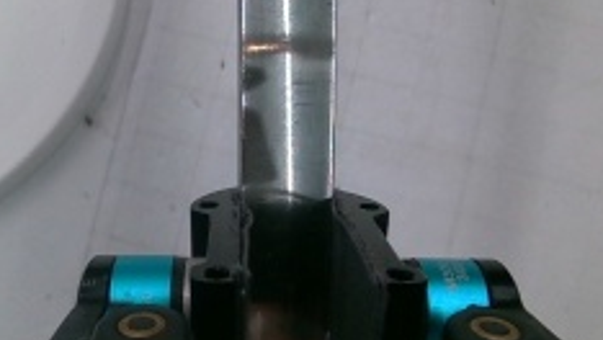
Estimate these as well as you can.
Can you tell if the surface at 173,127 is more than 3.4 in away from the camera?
yes

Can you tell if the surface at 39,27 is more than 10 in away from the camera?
no

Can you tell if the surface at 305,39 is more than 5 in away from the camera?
no

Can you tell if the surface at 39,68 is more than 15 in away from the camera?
no

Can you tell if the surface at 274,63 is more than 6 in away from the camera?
no

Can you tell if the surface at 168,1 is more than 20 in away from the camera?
no

